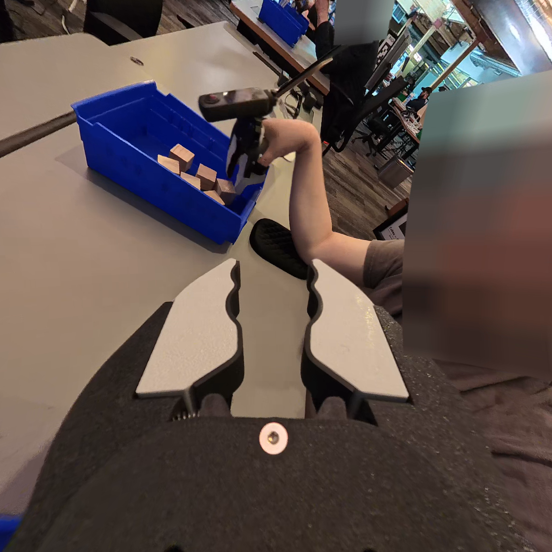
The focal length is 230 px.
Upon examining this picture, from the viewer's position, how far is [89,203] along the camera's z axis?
0.376 m

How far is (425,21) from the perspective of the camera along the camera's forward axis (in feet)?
16.001

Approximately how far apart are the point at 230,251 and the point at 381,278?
0.338m

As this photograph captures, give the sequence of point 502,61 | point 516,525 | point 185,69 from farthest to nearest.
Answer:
point 502,61 → point 185,69 → point 516,525

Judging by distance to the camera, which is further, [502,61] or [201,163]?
[502,61]

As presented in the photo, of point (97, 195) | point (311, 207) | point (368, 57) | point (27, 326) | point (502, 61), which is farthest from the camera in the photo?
point (502, 61)

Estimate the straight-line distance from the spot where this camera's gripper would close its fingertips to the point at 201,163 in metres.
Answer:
0.515

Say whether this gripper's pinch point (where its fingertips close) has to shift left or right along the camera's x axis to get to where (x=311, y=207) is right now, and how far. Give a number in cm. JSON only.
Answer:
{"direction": "right", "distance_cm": 7.8}

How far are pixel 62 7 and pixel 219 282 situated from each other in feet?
9.715

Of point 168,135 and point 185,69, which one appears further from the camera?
point 185,69

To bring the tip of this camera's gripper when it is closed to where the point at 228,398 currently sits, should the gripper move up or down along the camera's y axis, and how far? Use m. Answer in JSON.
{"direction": "down", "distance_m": 0.185}

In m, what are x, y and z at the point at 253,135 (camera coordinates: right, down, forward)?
(-0.039, -0.246, 0.405)

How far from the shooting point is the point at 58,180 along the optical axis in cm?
36.7

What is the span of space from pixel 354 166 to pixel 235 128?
3.731m

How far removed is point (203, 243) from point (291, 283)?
0.698 ft

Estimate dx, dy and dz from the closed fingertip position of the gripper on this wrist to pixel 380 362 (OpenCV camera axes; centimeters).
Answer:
(3.3, 3.4, -7.4)

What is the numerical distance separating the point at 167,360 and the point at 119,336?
0.302 meters

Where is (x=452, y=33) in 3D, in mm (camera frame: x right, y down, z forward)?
(3723, -5119, 4889)

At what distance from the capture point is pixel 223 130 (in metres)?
0.772

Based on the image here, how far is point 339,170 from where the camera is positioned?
124.78 inches

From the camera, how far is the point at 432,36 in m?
4.996

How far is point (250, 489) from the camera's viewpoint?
0.042 meters

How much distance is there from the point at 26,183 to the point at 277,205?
0.504 m

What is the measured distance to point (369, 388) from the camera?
0.208ft

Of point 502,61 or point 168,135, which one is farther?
point 502,61

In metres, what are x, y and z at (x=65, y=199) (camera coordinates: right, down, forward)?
(-0.326, -0.118, 0.358)

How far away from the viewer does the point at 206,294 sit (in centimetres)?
9.7
